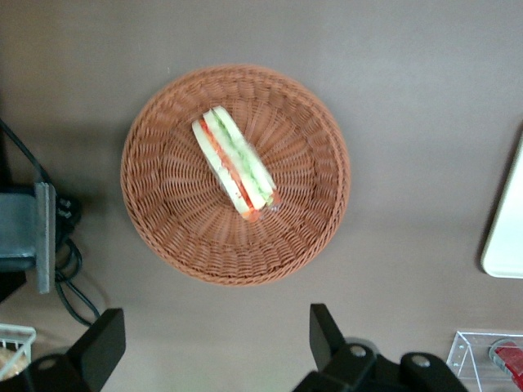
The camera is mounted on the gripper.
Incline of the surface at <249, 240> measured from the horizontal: 1 degree
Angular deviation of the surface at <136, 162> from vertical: 26 degrees
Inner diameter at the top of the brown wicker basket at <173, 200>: 27.3 cm
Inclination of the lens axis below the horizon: 72 degrees
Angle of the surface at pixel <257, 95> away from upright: 31 degrees
